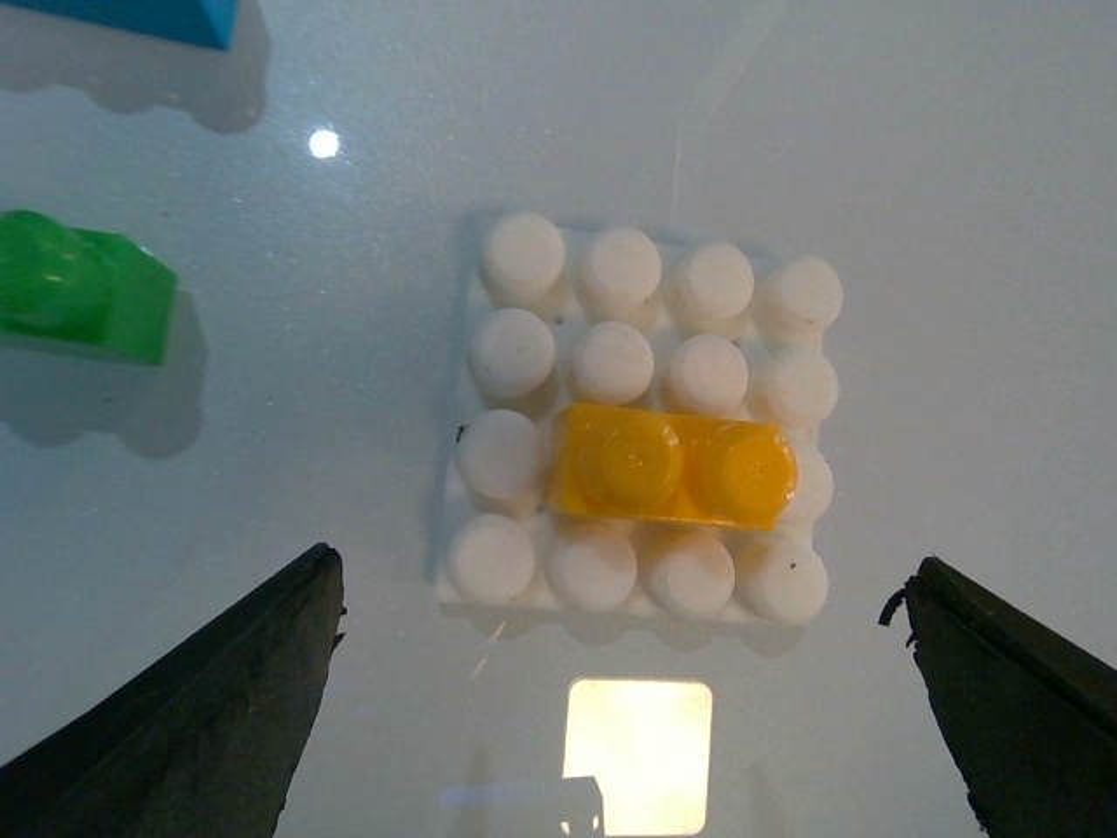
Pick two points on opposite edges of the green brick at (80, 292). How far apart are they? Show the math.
True size ≈ 3.1 cm
Edges: (69, 347), (94, 231)
Apparent size = √((94 - 69)² + (347 - 231)²) = 119 px
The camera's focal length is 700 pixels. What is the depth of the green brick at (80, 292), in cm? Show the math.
Depth = focal length × true size / apparent size = 700 × 3.1 / 119 = 18.2 cm
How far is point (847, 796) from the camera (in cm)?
24.7
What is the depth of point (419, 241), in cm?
24.2
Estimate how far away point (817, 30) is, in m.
0.275
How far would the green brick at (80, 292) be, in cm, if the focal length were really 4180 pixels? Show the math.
Depth = focal length × true size / apparent size = 4180 × 3.1 / 119 = 108.9 cm
